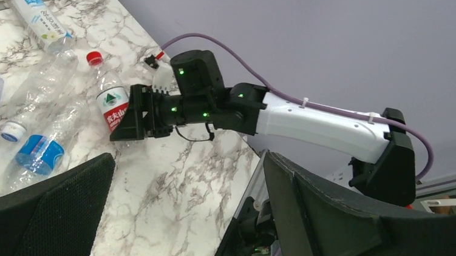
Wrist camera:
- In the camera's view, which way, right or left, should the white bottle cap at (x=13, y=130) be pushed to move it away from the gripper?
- left
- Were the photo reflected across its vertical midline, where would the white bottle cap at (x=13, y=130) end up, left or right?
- right
